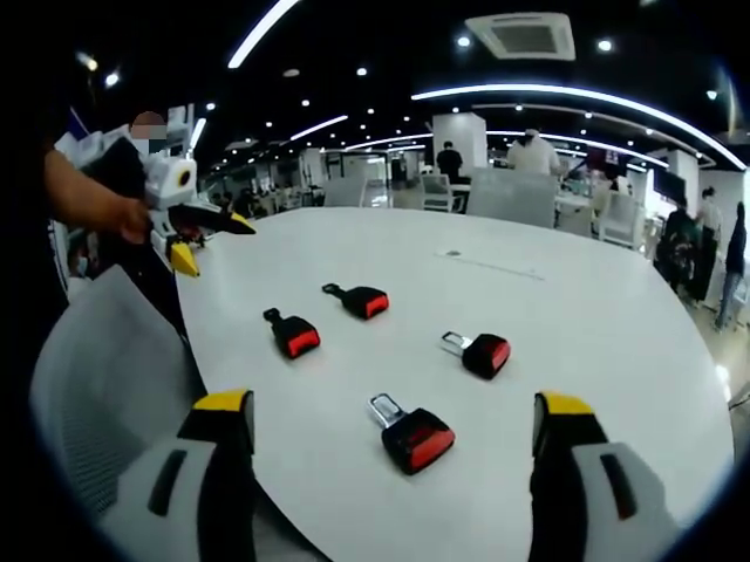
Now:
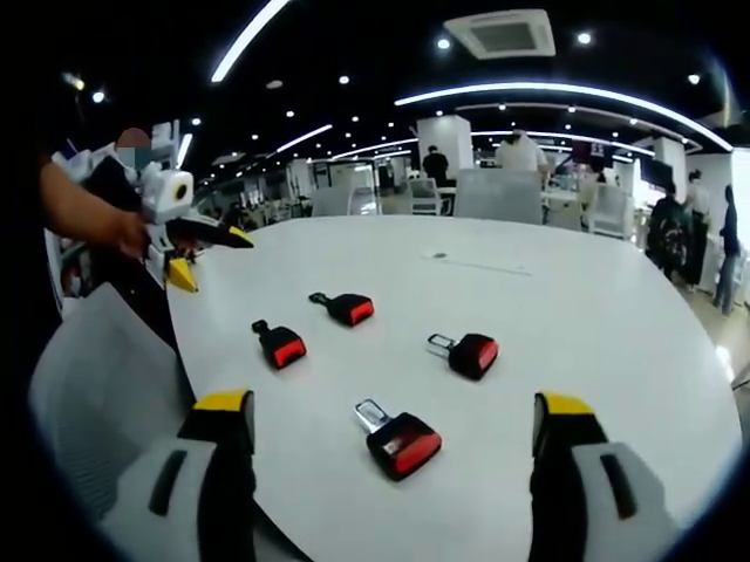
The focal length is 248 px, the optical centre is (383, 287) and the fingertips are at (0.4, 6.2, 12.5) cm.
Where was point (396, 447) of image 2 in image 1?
[411, 442]
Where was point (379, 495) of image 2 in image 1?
[390, 491]
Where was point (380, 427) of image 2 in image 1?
[395, 422]
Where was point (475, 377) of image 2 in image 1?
[487, 376]
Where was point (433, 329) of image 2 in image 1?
[446, 327]
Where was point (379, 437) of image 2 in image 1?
[393, 432]
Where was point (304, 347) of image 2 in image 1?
[318, 337]
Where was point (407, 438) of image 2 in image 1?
[422, 433]
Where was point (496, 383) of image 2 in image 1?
[508, 383]
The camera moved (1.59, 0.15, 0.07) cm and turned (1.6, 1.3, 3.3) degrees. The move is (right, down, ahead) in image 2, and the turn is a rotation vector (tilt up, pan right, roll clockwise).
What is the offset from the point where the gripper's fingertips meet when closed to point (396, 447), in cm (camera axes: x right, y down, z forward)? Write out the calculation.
Match in image 1: (411, 442)
Lens distortion: too large to triangulate
Depth by eye: about 16.2 cm
Right of the camera: about 0.9 cm
Down from the camera: about 12.3 cm
From the fingertips = (right, down, depth) - fingertips = (0.9, 12.3, 16.2) - (0.4, 6.2, 12.5) = (0.5, 6.1, 3.7) cm
Would the fingertips close on that exact spot? no
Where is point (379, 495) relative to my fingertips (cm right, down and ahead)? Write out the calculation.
Match in image 1: (390, 491)
Lens distortion: too large to triangulate
Depth by eye: about 14.3 cm
Right of the camera: about -0.4 cm
Down from the camera: about 16.4 cm
From the fingertips = (right, down, depth) - fingertips = (-0.4, 16.4, 14.3) - (0.4, 6.2, 12.5) = (-0.8, 10.2, 1.8) cm
Would the fingertips close on that exact spot? no
